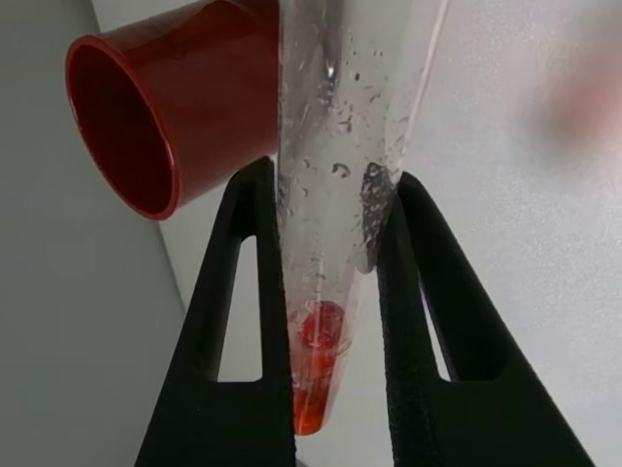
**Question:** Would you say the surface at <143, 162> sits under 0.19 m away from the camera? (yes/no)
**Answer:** no

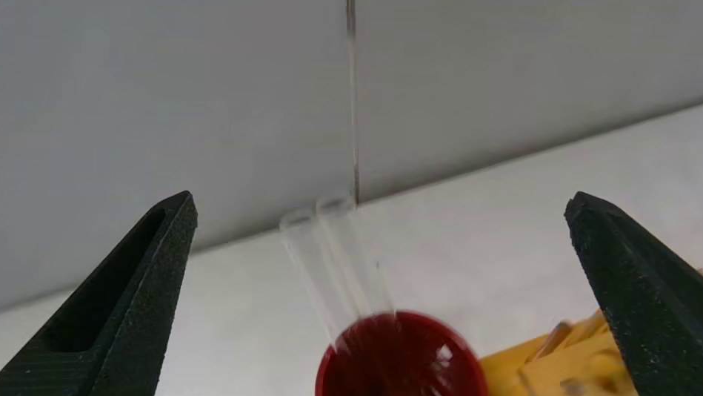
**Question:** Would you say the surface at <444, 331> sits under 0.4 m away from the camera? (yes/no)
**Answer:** yes

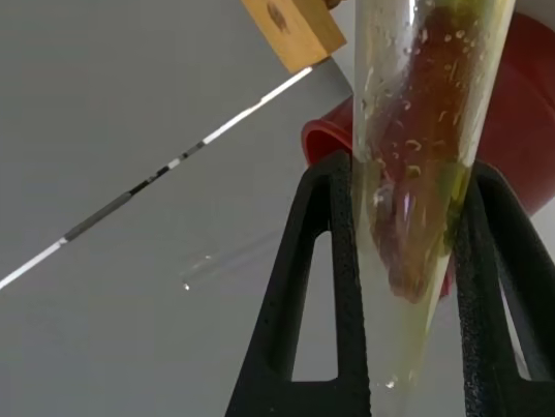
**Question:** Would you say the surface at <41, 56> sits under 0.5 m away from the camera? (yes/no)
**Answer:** yes

